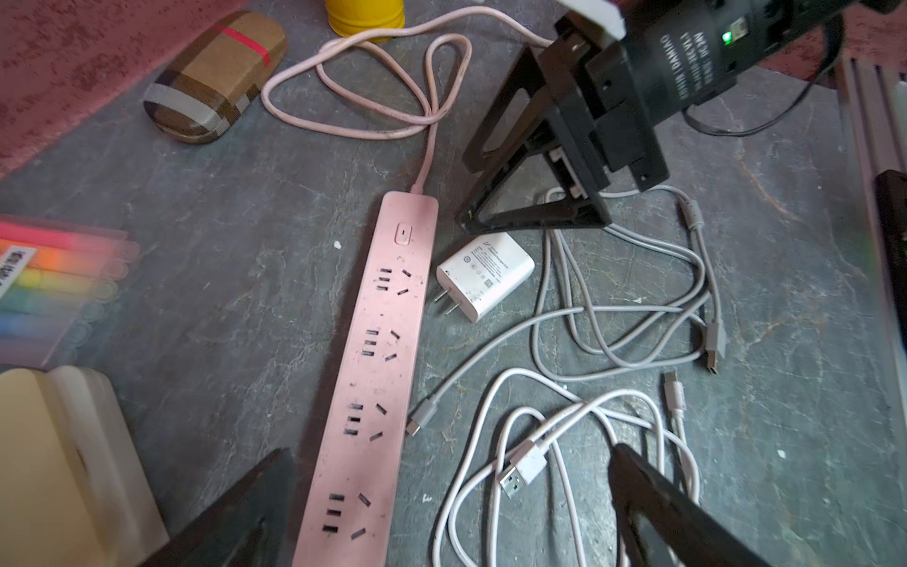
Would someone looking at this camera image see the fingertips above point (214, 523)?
yes

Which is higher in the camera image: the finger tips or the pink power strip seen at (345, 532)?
the finger tips

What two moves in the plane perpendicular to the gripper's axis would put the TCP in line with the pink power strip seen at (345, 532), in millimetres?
left 54 / down 93

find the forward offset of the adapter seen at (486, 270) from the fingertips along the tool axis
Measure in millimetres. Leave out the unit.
147

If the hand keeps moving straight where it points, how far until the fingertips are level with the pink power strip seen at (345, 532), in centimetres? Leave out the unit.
3

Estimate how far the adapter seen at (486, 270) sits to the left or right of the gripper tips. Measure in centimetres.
right 3

